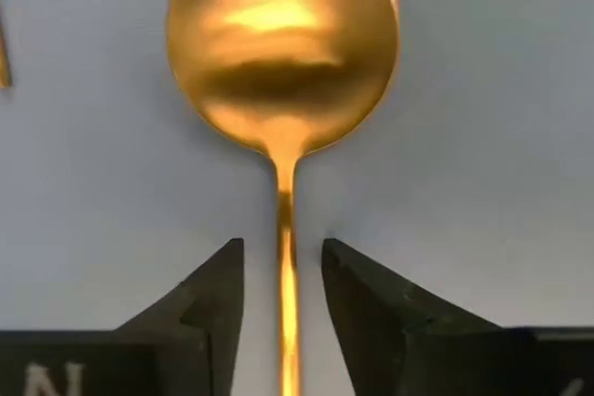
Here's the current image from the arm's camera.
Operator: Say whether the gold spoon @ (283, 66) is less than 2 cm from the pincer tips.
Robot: no
